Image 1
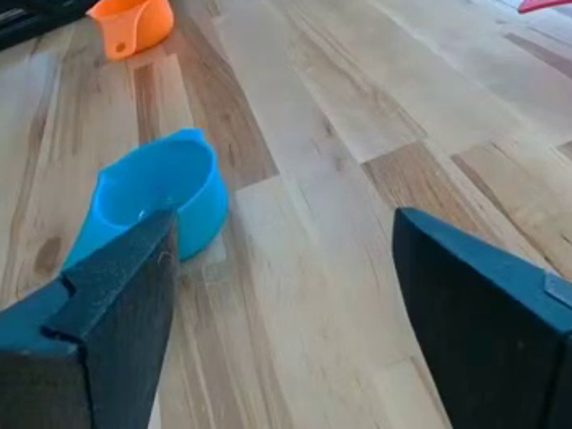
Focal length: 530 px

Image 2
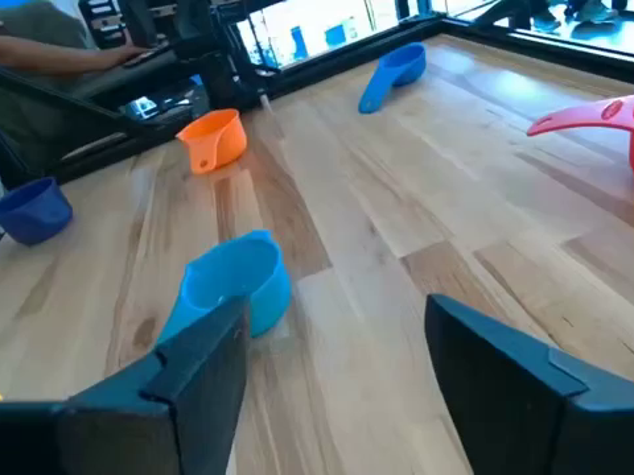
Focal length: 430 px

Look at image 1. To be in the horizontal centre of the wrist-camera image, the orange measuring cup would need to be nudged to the right.
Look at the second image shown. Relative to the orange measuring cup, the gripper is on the right.
